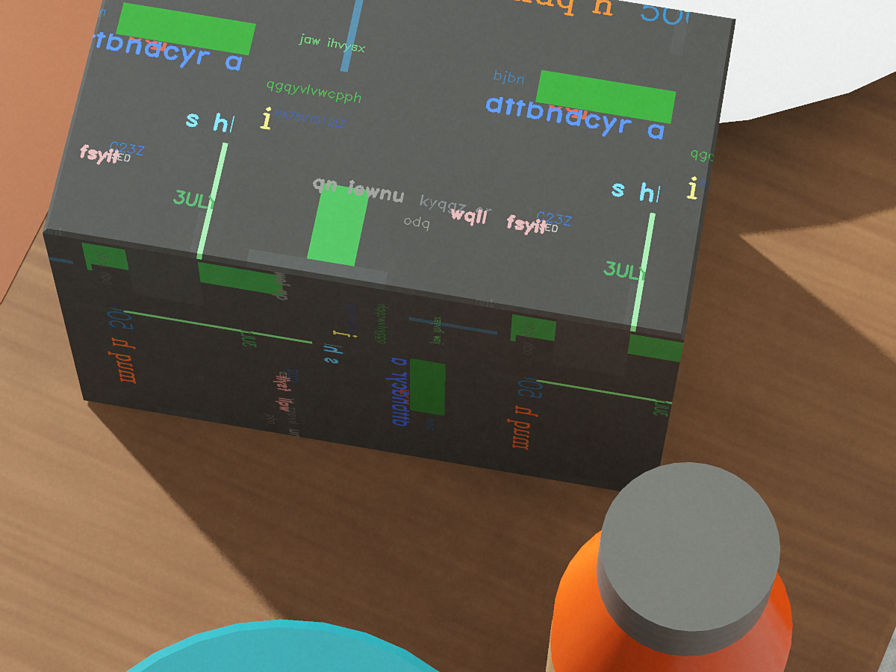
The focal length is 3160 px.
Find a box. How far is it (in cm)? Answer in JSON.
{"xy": [393, 222], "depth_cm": 60.0}
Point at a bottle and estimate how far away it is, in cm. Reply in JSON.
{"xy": [676, 582], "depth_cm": 52.4}
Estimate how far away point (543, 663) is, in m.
0.65
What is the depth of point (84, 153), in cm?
60.5
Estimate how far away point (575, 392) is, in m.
0.62
